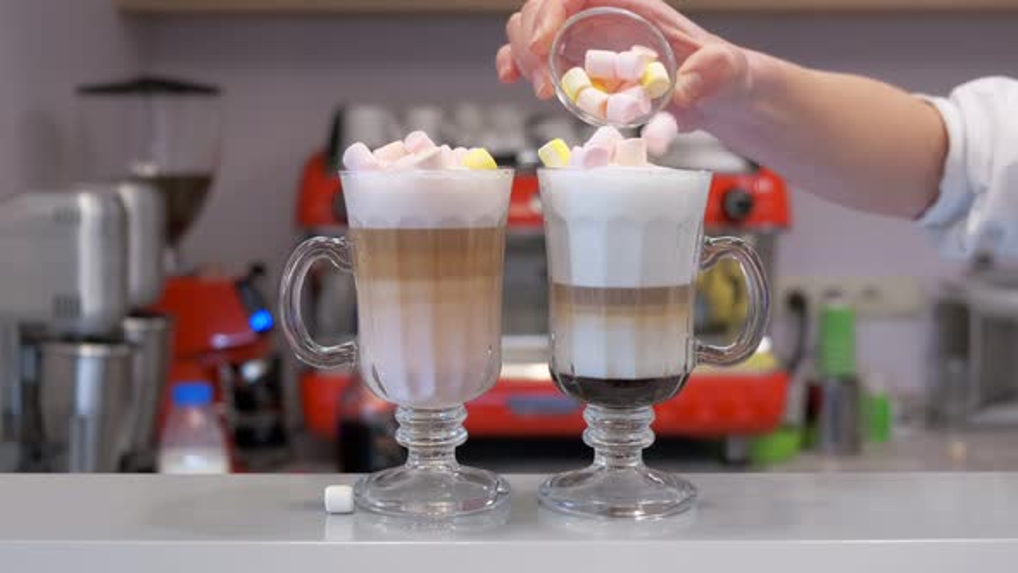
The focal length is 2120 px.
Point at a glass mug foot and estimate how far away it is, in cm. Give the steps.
Location: (618, 492)
Endpoints: (539, 492), (696, 494)
Apparent size = √((696 - 539)² + (494 - 492)²) = 157 px
Actual size ≈ 7.4 cm
Depth = focal length · actual size / apparent size = 2120 · 7.4 / 157 = 99.9 cm
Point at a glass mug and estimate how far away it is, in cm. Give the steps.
Location: (418, 321)
Endpoints: (411, 173), (428, 515)
Apparent size = √((428 - 411)² + (515 - 173)²) = 342 px
Actual size ≈ 16.1 cm
Depth = focal length · actual size / apparent size = 2120 · 16.1 / 342 = 99.8 cm
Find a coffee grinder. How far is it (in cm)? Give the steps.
Location: (192, 297)
Endpoints: (133, 80), (268, 466)
Apparent size = √((268 - 133)² + (466 - 80)²) = 409 px
Actual size ≈ 37.1 cm
Depth = focal length · actual size / apparent size = 2120 · 37.1 / 409 = 192.3 cm
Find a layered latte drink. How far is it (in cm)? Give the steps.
Location: (623, 280)
Endpoints: (620, 406), (625, 168)
Apparent size = √((625 - 620)² + (406 - 168)²) = 238 px
Actual size ≈ 11.2 cm
Depth = focal length · actual size / apparent size = 2120 · 11.2 / 238 = 99.8 cm
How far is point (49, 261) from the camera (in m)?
1.42
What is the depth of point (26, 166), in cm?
176.4
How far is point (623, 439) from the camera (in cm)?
101.0
